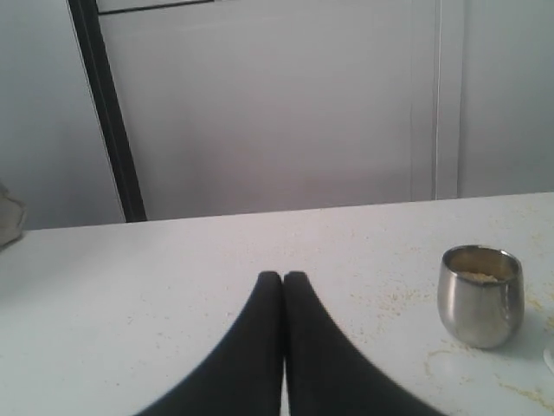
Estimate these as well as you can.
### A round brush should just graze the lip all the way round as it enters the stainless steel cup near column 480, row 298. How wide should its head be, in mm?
61 millimetres

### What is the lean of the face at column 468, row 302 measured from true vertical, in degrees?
7 deg

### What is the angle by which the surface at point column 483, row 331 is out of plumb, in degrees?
0 deg

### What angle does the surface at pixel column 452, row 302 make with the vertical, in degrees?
6 deg

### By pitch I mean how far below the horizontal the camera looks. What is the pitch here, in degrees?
23 deg

